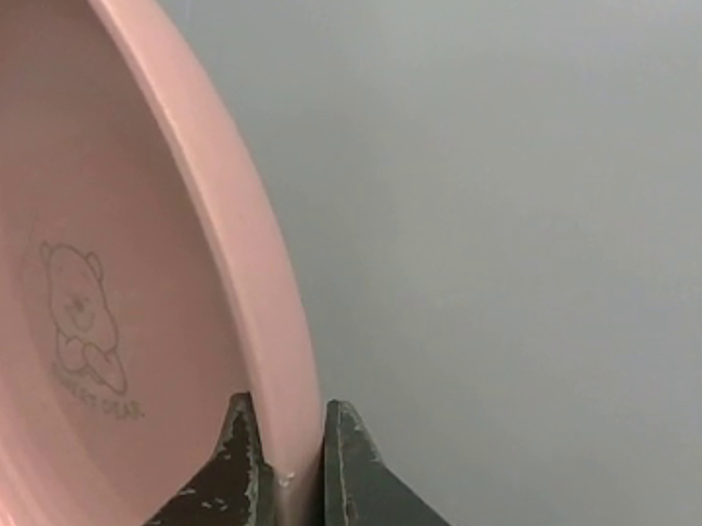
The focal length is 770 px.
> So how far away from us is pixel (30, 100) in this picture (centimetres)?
Depth: 17.9cm.
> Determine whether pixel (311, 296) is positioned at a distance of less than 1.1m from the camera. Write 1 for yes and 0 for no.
1
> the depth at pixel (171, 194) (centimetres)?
Close to 15.1cm.
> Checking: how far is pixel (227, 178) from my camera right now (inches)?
4.1in or so.
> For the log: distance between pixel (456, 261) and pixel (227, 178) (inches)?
13.5in or so.
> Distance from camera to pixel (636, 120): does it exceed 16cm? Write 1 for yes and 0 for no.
1
